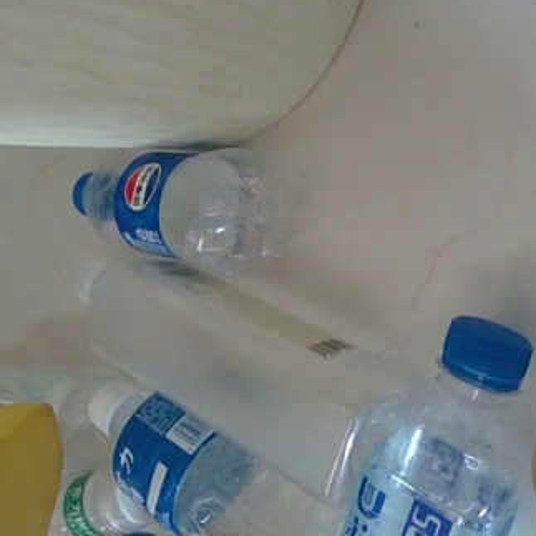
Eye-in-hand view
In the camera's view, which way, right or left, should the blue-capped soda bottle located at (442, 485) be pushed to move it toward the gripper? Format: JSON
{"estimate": "left"}
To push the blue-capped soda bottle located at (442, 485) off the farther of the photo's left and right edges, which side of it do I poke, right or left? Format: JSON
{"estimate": "right"}
